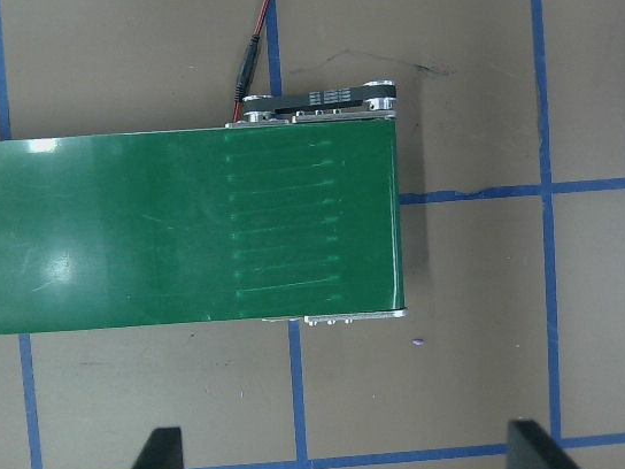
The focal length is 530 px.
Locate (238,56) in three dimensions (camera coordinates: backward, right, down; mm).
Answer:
(-465, -65, -155)

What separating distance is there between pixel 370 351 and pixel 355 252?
121mm

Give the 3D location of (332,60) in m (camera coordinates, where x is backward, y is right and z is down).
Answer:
(-0.468, 0.018, -0.153)

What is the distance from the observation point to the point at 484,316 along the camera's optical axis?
487 mm

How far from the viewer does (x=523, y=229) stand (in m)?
0.484

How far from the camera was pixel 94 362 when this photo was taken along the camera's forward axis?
0.476m

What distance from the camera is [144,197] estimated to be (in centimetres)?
40.3

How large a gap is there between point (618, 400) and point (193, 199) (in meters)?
0.427

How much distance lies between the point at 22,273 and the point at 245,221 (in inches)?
6.90

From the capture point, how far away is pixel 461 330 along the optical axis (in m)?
0.487

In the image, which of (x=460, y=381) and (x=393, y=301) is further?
(x=460, y=381)

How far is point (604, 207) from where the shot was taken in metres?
0.485

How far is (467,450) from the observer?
494mm

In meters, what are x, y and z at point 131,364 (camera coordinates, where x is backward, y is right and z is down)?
(-0.477, -0.164, 0.118)

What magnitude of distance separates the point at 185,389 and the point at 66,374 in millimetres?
108

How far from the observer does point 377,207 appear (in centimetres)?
40.9

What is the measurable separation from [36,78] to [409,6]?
1.091 feet

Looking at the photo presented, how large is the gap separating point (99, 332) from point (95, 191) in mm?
144

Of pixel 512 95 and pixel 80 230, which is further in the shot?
pixel 512 95

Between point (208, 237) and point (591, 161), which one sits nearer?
point (208, 237)

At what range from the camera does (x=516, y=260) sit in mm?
485
